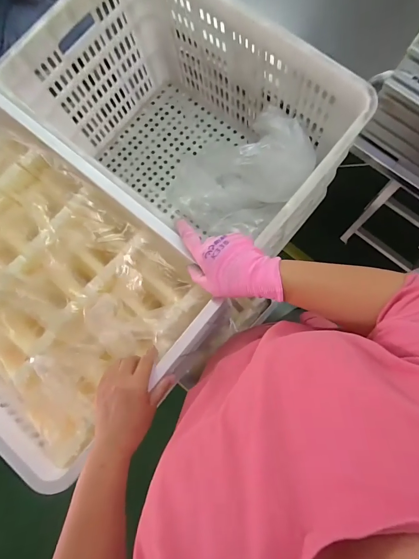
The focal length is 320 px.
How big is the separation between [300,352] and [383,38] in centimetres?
247.0

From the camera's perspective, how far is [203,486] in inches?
10.03

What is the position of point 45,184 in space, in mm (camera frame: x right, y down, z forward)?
(-277, -163, 561)

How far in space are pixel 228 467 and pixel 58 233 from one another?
41.1 centimetres

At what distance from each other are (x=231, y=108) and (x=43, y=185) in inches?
18.31

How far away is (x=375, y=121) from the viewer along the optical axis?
0.55m

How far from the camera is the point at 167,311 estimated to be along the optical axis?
46.8 cm

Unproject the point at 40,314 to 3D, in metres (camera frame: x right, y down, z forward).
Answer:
(-0.266, 0.054, 0.524)

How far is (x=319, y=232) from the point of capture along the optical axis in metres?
1.37

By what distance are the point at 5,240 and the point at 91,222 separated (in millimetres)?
169

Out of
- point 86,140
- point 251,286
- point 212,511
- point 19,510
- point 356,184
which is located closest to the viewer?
point 212,511

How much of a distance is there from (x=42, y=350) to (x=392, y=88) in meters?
0.66

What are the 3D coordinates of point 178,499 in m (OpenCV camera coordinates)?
(-0.024, 0.176, 0.261)

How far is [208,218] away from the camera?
2.437ft

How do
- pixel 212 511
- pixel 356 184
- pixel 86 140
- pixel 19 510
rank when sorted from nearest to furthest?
pixel 212 511 → pixel 86 140 → pixel 356 184 → pixel 19 510

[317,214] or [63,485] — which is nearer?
[63,485]

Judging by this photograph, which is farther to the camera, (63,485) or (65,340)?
(65,340)

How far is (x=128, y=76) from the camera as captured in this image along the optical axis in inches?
29.85

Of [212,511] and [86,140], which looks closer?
[212,511]

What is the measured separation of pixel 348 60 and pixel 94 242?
239.9 centimetres

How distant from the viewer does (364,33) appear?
77.38 inches

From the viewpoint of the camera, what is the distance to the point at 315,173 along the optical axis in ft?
1.49

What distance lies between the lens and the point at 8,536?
59.23 inches
